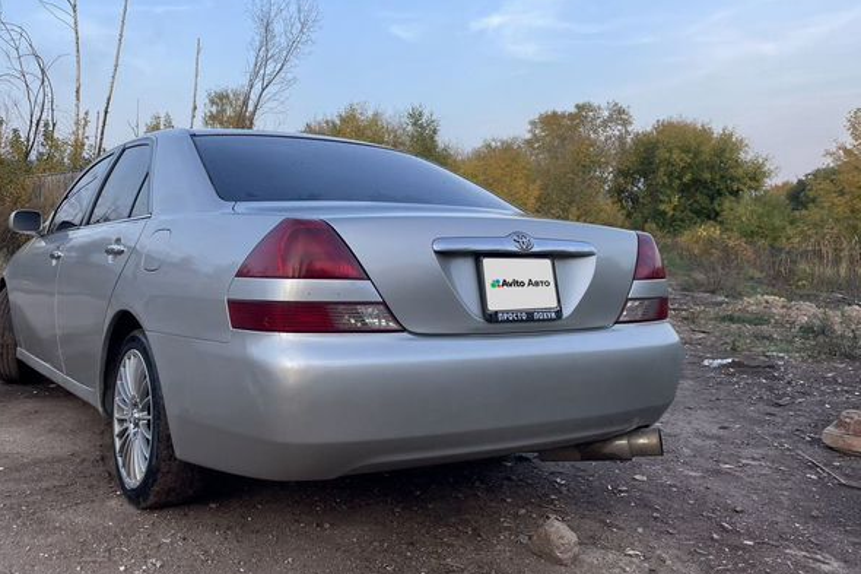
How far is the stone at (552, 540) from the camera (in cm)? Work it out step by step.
Endpoints: (535, 529), (577, 557)
True size ≈ 16.3 cm
Size in pixels = √((577 − 535)² + (557 − 529)²) = 50 px
Focal length ≈ 780 px
Distance = focal length × true size / size in pixels = 780 × 16.3 / 50 = 254.3 cm
